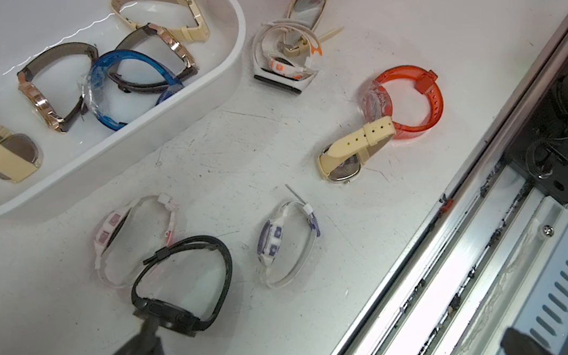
Query: How much distance separates the camera from the point at 456,299 (m)?
Result: 0.288
Query: i need the depth for the point at 207,253
(Unit: m)
Result: 0.298
Query: What's the range from the camera to the point at 249,318 (m)?
Result: 0.286
Query: closest to cam between the point at 436,245 and the point at 217,52?
Result: point at 436,245
